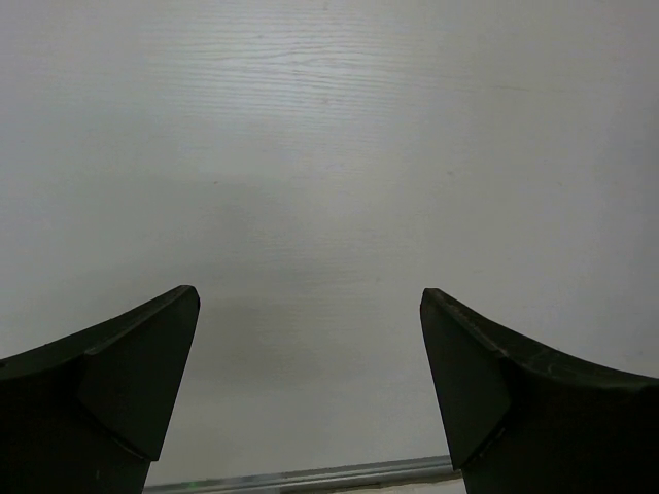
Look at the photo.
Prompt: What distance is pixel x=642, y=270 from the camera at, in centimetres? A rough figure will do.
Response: Approximately 43 cm.

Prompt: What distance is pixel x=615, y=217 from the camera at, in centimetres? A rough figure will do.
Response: Approximately 41 cm.

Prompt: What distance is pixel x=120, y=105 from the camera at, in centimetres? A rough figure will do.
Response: Approximately 31 cm.

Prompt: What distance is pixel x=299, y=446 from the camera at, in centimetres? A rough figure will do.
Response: Approximately 40 cm.

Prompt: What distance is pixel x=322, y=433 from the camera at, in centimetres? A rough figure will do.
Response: Approximately 40 cm.

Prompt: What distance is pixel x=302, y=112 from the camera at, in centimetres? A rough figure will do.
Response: Approximately 34 cm.

